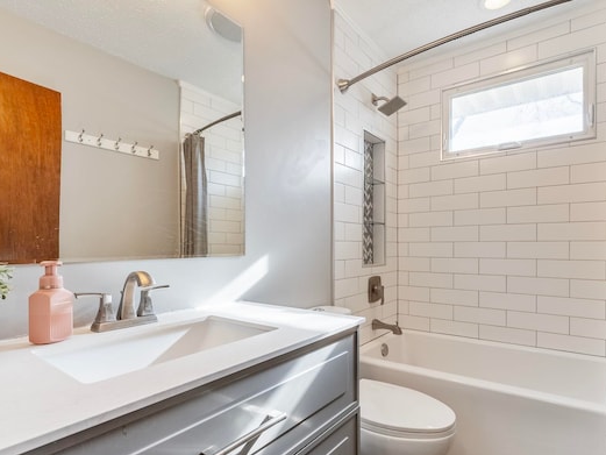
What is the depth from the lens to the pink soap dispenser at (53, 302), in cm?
81.9
